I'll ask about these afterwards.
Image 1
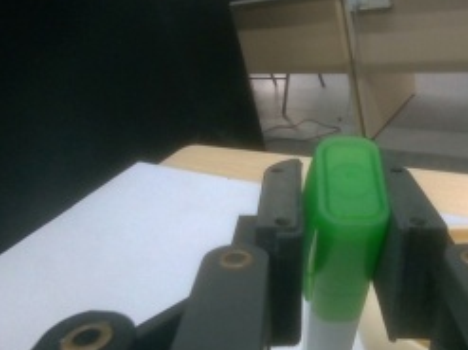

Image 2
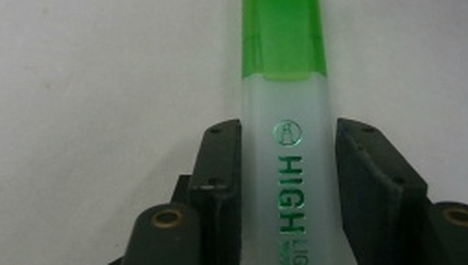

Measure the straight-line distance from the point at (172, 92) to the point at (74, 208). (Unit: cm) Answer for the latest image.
Looks like 4.5 cm.
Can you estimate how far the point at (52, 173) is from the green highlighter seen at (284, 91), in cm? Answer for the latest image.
Best guess: 7.4 cm.
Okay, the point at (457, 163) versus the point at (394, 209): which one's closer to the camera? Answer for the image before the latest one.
Looks like the point at (394, 209).
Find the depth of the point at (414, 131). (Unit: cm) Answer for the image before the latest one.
About 173.1 cm.
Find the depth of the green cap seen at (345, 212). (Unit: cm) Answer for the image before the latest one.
Around 7.9 cm.
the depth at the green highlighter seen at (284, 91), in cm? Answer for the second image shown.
Roughly 9.7 cm from the viewpoint.
